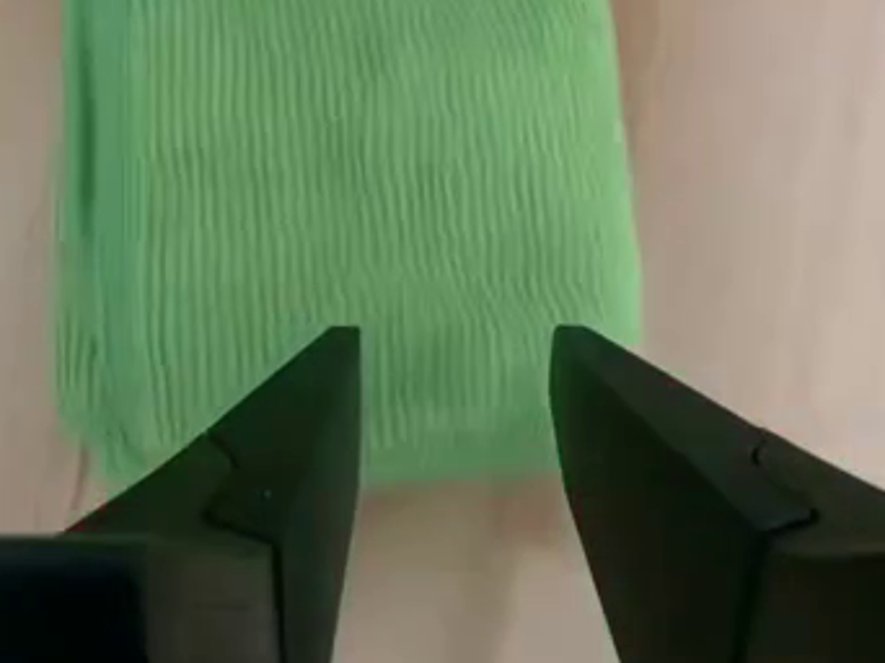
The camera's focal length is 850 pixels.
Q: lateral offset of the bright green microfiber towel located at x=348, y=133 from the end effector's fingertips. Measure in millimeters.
Should be 17 millimeters left.
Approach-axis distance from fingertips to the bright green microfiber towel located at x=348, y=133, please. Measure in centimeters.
Approx. 3.8 centimeters.
